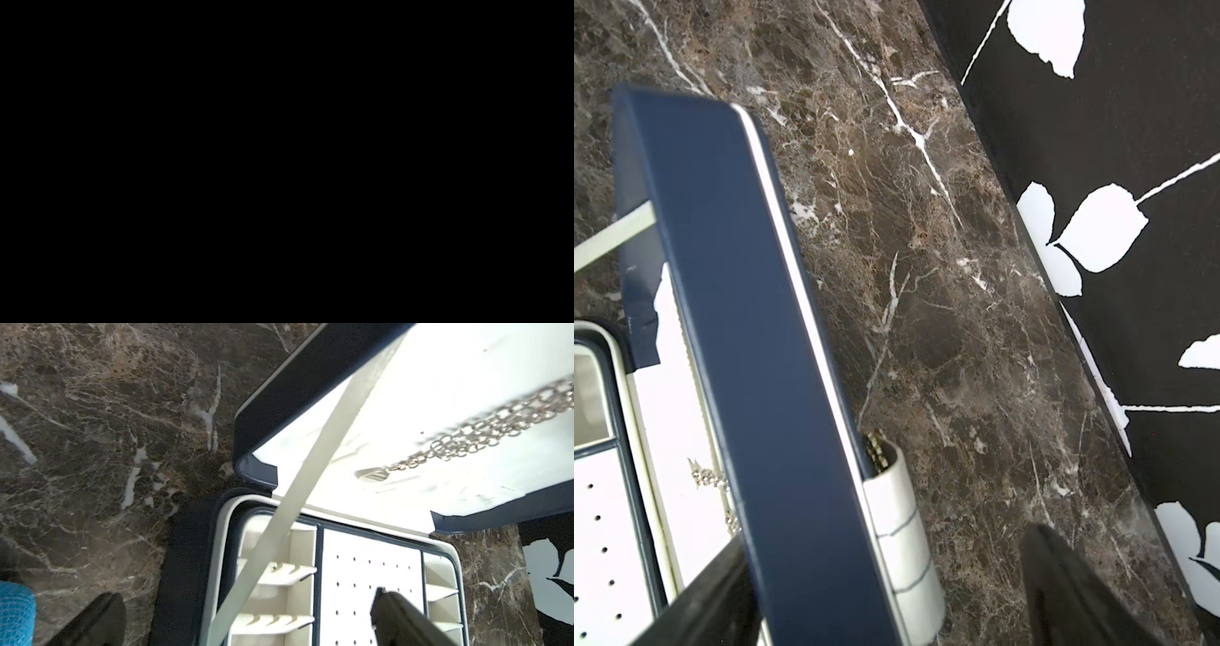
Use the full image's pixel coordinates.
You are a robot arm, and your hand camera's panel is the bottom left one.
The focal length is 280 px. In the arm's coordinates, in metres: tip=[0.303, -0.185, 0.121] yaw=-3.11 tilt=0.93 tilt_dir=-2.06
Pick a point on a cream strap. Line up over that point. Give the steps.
Cream strap: pixel (310, 471)
Where the gripper would land: (189, 584)
Offset right in the picture: about 0.009 m
Offset up in the picture: about 0.039 m
Picture right, in the arm's axes = (cos(yaw), sin(yaw)) = (cos(-3.11), sin(-3.11)) = (-1.000, -0.032)
Picture up, in the arm's axes = (-sin(yaw), cos(yaw)) = (0.032, -1.000)
Move = offset right * picture right + offset up * picture up = 0.009 * (-1.000, -0.032) + 0.039 * (0.032, -1.000) = (-0.008, -0.039) m
Target = tip + move = (0.303, -0.185) + (-0.008, -0.039) = (0.295, -0.224) m
Length of the move = sqrt((-0.008)^2 + (-0.039)^2) = 0.040 m
Already lined up (within 0.02 m)? 0.040 >= 0.02, so no
